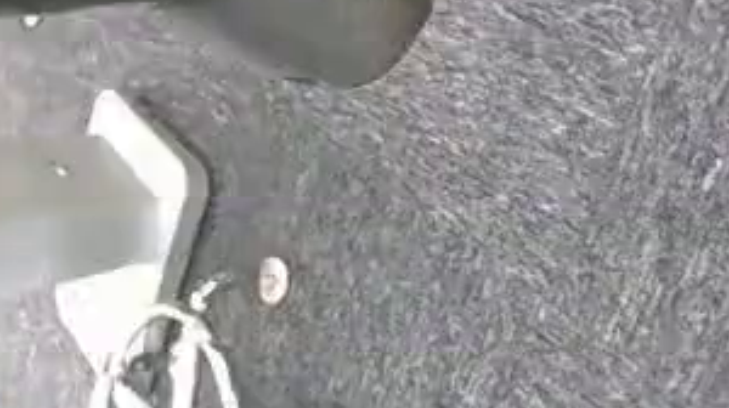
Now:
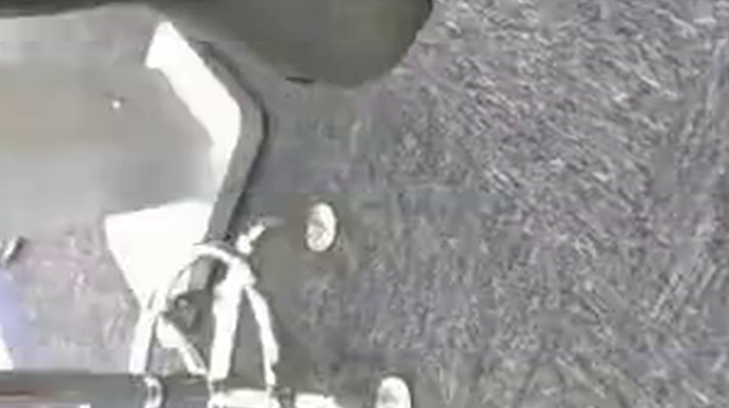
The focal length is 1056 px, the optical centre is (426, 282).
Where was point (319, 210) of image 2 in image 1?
[270, 262]
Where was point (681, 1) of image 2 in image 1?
[610, 32]
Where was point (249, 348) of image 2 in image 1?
[208, 405]
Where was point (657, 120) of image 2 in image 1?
[595, 148]
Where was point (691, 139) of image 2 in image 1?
[630, 164]
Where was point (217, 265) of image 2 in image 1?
[171, 325]
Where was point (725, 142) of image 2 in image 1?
[663, 164]
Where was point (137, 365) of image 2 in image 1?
out of view
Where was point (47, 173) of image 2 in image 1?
out of view
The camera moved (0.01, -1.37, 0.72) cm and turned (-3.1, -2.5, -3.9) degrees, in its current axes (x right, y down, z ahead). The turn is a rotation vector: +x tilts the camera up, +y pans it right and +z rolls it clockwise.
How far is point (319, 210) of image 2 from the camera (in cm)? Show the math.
Match in image 1: (270, 262)
Lens distortion: small
Without the rotation = (270, 262) rotated by (3.1, 2.5, 3.9) degrees = (320, 196)
Shift in y = 196 − 210 = -14 px
Pixels from centre = 196 − 282 = -86 px
Depth = (focal length × move down − pixels from centre × move ahead) / shift = (1056 × (-1.37) − (-86) × 0.72) / (-14) = (-1446.72 − (-61.92)) / (-14) = -1384.8 / (-14) = 98.9 cm
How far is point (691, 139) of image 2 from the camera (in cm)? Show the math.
Match in image 1: (630, 164)
Lens distortion: small
Without the rotation = (630, 164) rotated by (3.1, 2.5, 3.9) degrees = (690, 120)
Shift in y = 120 − 139 = -19 px
Pixels from centre = 120 − 282 = -162 px
Depth = (focal length × move down − pixels from centre × move ahead) / shift = (1056 × (-1.37) − (-162) × 0.72) / (-19) = (-1446.72 − (-116.64)) / (-19) = -1330.08 / (-19) = 70.0 cm
